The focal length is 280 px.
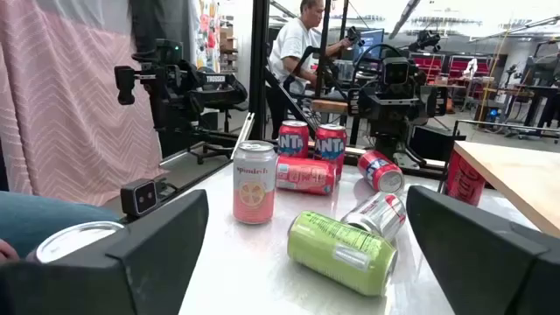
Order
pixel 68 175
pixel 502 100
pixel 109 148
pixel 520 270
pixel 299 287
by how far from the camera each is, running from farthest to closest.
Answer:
pixel 502 100 → pixel 109 148 → pixel 68 175 → pixel 299 287 → pixel 520 270

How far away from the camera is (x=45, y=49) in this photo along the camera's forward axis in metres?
1.67

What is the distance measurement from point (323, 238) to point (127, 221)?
0.963 ft

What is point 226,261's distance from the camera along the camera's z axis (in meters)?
0.35

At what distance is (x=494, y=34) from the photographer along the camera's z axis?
11.278 ft

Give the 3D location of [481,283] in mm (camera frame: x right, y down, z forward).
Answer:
(53, 33, 73)

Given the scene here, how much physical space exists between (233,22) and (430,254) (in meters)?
3.51

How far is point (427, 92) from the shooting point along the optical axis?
51.5 centimetres

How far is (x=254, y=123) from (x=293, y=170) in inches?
11.81

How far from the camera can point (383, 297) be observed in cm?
31.1

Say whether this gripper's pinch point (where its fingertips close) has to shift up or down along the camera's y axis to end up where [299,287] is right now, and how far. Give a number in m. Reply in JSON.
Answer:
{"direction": "down", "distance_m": 0.128}

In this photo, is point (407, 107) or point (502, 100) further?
point (502, 100)

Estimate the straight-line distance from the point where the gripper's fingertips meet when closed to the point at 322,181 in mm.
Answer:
432

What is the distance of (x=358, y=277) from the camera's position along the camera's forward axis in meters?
0.29

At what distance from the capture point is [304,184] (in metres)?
0.54

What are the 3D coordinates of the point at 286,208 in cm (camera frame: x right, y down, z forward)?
(1.3, 8.8, 48.6)

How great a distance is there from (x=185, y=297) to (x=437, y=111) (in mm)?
536

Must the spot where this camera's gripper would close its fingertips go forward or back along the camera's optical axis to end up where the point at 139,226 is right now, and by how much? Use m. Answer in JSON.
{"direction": "back", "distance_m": 0.037}

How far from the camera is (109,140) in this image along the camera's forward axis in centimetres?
214.6

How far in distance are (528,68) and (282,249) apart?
4.46 meters

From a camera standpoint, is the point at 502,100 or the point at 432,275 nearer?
the point at 432,275

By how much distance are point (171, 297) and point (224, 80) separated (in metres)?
0.78

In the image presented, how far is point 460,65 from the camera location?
3596mm

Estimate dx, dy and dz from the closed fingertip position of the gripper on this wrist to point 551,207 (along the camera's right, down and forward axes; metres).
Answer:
(0.212, 0.023, 0.120)

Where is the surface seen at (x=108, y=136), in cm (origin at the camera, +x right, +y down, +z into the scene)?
(-129.3, -16.2, 213.9)

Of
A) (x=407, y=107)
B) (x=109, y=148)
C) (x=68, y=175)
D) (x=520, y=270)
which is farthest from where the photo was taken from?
(x=109, y=148)

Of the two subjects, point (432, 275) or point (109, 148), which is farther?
point (109, 148)
